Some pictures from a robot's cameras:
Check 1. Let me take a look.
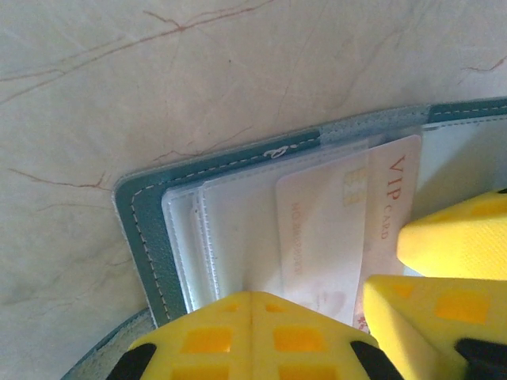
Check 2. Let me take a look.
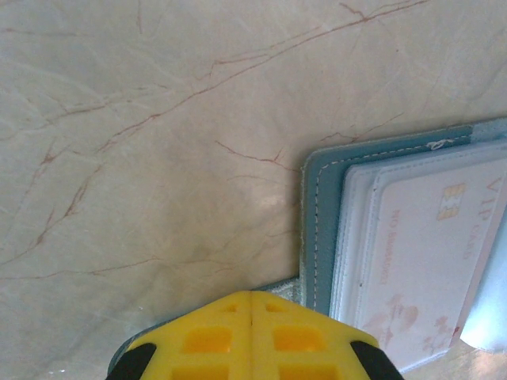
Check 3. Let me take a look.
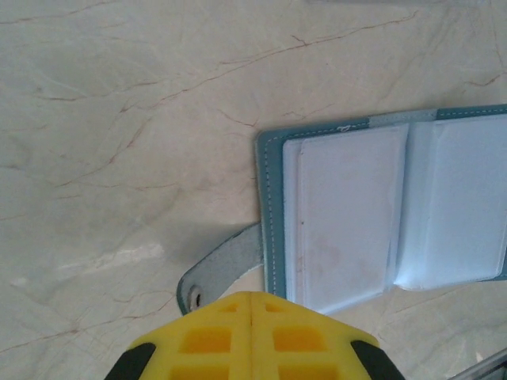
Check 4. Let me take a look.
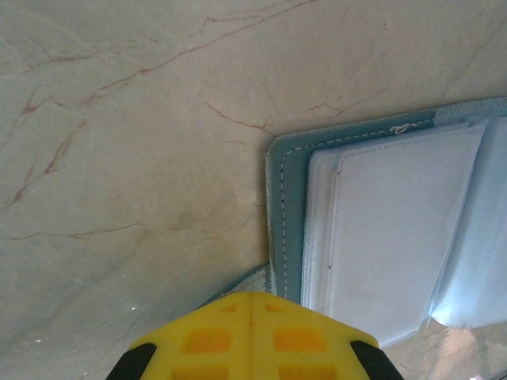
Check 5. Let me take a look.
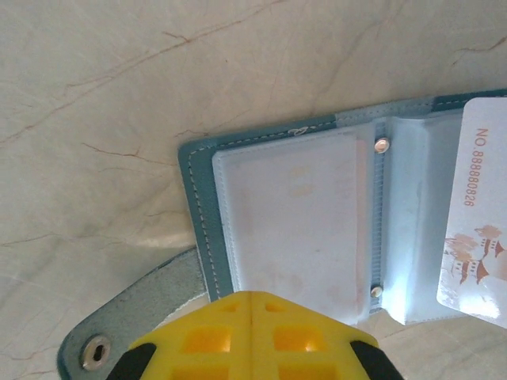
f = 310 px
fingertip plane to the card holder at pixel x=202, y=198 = 28 mm.
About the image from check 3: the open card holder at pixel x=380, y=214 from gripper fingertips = 94 mm.
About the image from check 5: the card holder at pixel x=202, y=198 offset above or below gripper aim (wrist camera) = 23 mm up.
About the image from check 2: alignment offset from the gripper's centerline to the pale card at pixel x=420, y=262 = 54 mm to the right, 8 mm up.
